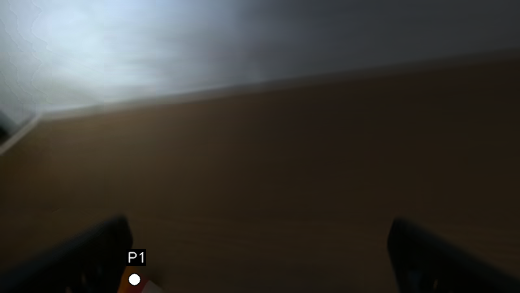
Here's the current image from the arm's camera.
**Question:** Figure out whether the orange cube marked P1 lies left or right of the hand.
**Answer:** Left

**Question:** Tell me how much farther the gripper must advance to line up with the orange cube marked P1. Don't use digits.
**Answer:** Eleven centimetres

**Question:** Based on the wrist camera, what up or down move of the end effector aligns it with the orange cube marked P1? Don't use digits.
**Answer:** Nineteen centimetres down

